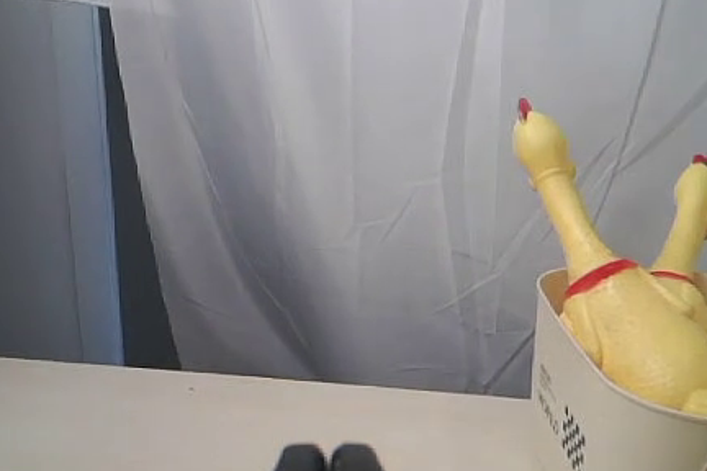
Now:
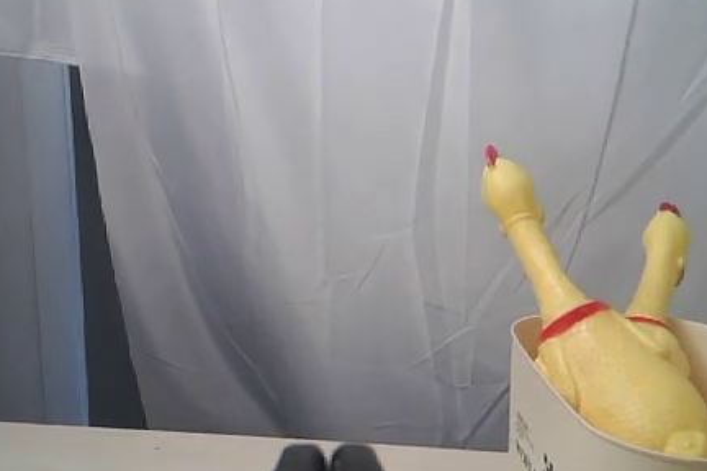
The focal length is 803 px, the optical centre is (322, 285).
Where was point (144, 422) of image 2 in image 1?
[178, 362]
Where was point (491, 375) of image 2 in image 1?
[516, 322]
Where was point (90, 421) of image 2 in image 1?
[125, 357]
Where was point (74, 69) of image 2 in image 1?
[104, 10]
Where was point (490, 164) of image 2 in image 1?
[521, 117]
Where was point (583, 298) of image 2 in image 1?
[610, 255]
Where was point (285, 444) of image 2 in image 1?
[313, 388]
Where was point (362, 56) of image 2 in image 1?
[394, 1]
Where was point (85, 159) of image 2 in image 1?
[117, 102]
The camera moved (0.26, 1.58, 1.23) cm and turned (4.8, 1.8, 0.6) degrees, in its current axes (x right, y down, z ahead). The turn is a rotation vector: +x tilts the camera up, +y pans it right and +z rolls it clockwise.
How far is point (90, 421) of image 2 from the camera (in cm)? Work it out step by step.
In image 1: (125, 357)
Lens distortion: small
With the camera's turn undone = (125, 357) rotated by (-4.8, -1.8, -0.6) degrees = (97, 429)
Disparity in y = 429 - 421 = 8 px, too small to triangulate
Estimated depth ~ 112.6 cm
